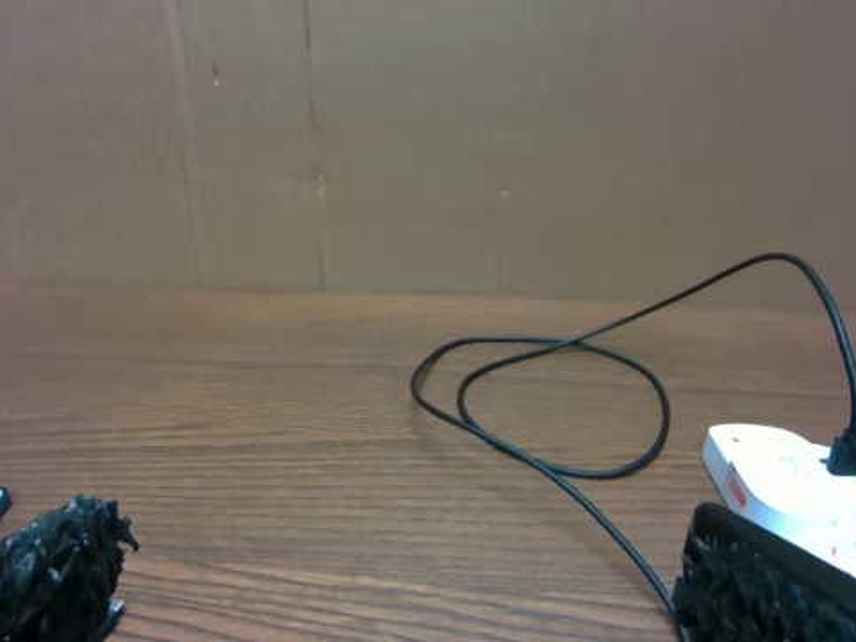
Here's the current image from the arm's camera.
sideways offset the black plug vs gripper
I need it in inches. right 8.4 in
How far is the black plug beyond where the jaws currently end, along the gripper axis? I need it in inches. 6.1 in
